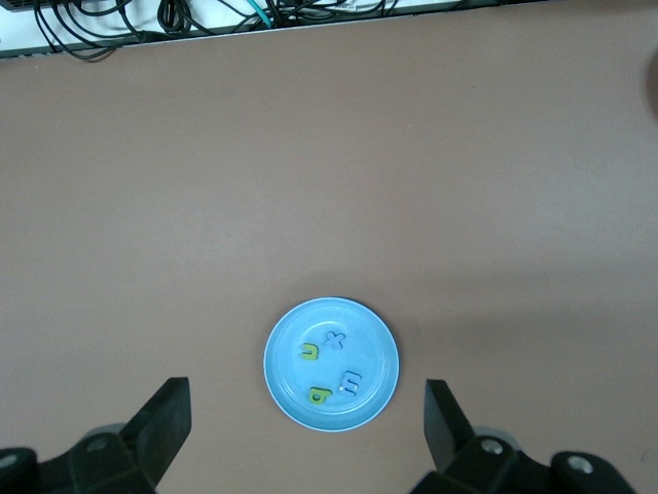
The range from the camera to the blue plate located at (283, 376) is 0.61 m.
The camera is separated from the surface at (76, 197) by 0.63 m.
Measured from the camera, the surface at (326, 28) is 0.61 m away.
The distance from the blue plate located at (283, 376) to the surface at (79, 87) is 0.56 m.
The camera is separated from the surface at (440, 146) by 0.60 m.
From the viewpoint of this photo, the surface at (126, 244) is 0.63 m away.
